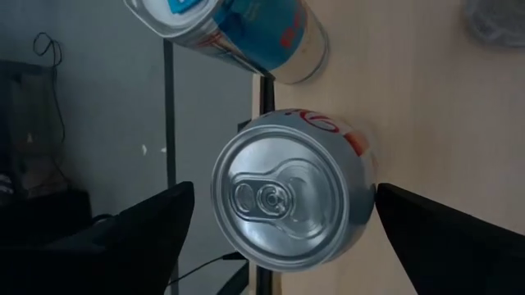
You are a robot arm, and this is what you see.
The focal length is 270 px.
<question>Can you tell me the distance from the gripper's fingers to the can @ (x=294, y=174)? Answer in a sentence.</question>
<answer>The distance separating the can @ (x=294, y=174) from the fingertips is 0.8in.</answer>
